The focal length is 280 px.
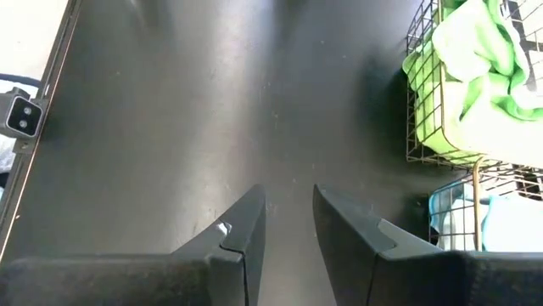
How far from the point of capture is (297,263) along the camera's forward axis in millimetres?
355

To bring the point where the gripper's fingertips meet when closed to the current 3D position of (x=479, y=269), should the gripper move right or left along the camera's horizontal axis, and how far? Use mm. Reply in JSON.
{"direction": "right", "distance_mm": 17}

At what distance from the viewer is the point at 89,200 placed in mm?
351

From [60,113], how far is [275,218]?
0.331m

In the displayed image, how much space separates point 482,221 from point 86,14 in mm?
623

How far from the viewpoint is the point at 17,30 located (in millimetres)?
409

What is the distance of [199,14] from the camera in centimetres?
45.2

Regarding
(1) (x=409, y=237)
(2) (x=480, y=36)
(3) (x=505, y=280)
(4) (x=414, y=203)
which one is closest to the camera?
(3) (x=505, y=280)

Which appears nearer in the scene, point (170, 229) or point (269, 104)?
point (170, 229)

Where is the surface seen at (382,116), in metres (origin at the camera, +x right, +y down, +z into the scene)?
(0.174, -0.057, 0.432)

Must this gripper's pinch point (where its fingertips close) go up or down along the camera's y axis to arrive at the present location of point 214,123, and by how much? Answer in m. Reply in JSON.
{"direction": "up", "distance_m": 0.061}

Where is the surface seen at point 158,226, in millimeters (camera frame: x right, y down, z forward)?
(-145, 94, 351)

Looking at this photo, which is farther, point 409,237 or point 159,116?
point 159,116

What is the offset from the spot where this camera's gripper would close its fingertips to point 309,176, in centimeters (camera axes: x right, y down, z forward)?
(4.3, 1.5, 28.2)

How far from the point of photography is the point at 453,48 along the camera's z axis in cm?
33.8

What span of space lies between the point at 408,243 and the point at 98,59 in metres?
0.481

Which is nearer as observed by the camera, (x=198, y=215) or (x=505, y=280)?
(x=505, y=280)

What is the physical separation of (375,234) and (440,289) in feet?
0.080

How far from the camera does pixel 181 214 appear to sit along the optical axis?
1.176ft

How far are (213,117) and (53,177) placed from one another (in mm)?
220

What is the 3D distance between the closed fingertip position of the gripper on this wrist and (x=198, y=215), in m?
0.280

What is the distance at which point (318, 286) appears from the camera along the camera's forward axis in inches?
13.77

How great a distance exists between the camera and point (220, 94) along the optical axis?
1.357ft

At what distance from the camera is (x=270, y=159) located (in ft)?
1.288

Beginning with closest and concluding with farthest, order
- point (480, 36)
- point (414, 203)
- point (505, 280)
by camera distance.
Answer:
point (505, 280), point (480, 36), point (414, 203)

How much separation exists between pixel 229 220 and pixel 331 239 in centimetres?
3.4

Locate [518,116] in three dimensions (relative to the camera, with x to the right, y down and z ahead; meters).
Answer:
(0.313, -0.047, 0.345)
